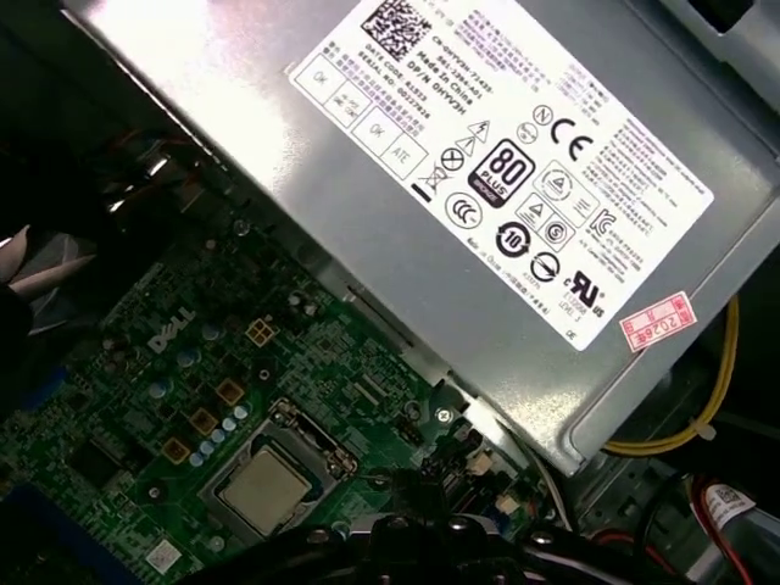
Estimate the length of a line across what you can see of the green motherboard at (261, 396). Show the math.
Actual span ≈ 16.1 cm
Endpoints: (113, 555), (348, 304)
Apparent span = sqrt((348 - 113)^2 + (555 - 304)^2) = 344 px
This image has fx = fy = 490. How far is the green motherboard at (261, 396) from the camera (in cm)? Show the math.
Distance from the camera = focal length * actual span / apparent span = 490 * 16.1 / 344 = 22.9 cm
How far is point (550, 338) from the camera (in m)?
0.09
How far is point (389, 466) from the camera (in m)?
0.23
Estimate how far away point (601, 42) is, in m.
0.10
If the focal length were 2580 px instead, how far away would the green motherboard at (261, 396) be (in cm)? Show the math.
Distance from the camera = focal length * actual span / apparent span = 2580 * 16.1 / 344 = 120.8 cm
